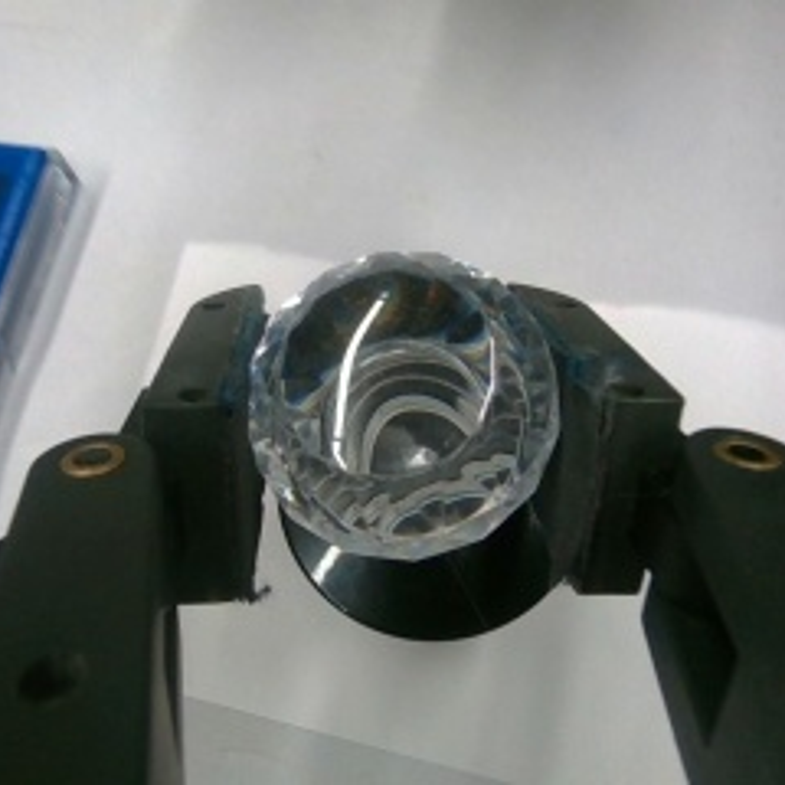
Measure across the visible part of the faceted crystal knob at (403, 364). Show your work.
Actual size ≈ 4.1 cm
Opposite edges: (403, 256), (403, 560)
Size in pixels = 560 - 256 = 304 px
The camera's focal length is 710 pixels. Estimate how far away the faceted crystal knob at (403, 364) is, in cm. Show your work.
Depth = focal length × actual size / size in pixels = 710 × 4.1 / 304 = 9.6 cm
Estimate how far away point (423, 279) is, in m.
0.099
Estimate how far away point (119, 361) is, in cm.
17.6
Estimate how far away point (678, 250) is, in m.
0.171
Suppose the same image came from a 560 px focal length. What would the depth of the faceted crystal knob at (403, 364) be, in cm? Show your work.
Depth = focal length × actual size / size in pixels = 560 × 4.1 / 304 = 7.6 cm
